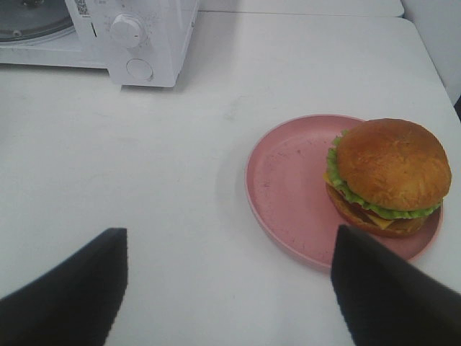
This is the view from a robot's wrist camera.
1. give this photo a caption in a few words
a burger on a pink plate
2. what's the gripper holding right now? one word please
nothing
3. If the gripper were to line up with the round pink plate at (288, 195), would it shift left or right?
Right
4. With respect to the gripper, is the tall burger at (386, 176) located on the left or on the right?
Right
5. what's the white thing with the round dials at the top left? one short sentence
it looks like a microwave.
